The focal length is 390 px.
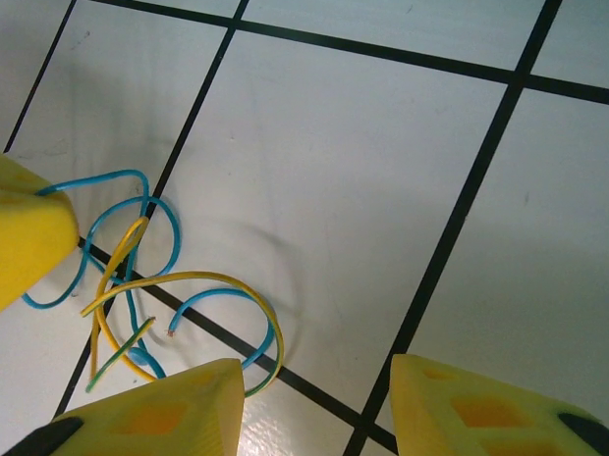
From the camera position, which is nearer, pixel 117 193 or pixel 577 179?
pixel 577 179

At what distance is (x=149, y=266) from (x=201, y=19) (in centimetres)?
9.7

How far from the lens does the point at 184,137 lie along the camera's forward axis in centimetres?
14.3

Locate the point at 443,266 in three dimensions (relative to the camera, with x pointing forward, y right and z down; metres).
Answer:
(0.101, 0.036, 0.010)

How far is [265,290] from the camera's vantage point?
119mm

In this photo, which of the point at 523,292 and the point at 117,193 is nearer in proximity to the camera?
the point at 523,292

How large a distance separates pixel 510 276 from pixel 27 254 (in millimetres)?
123

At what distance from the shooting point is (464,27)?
4.35 inches

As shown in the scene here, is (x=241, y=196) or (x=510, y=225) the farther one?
(x=241, y=196)

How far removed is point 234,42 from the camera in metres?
0.14

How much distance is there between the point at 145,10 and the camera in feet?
0.54

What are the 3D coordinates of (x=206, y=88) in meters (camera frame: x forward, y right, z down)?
(0.144, -0.036, -0.051)

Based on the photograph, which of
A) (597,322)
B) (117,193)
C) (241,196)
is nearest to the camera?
(597,322)

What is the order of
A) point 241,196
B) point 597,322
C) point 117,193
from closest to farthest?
point 597,322, point 241,196, point 117,193

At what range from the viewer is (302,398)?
10.9 cm

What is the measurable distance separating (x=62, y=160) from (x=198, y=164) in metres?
0.07

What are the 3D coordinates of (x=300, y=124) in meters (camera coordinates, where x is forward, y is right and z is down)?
(0.125, -0.001, -0.033)

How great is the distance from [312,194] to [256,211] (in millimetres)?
20

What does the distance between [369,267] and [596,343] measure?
55mm

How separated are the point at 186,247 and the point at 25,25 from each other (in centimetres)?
16.4

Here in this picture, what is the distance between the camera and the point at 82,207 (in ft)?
0.52

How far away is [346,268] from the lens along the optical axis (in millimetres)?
111

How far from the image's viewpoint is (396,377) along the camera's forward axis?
0.09 m
